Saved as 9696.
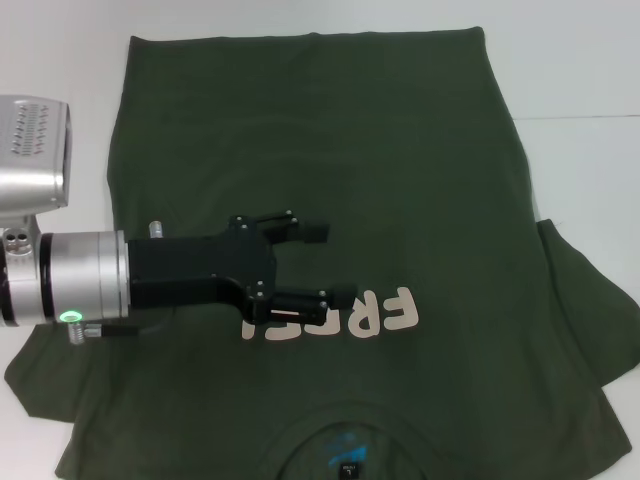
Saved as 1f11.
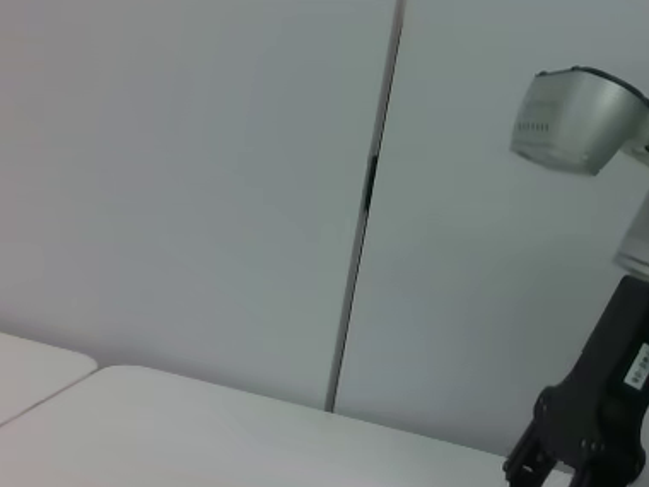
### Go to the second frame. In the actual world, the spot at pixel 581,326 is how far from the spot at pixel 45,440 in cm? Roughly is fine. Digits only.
37

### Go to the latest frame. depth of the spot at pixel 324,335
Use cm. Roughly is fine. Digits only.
79

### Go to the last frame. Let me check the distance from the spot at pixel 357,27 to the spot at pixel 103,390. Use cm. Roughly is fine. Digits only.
32

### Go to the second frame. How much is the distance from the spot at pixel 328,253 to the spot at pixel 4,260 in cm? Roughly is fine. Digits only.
27

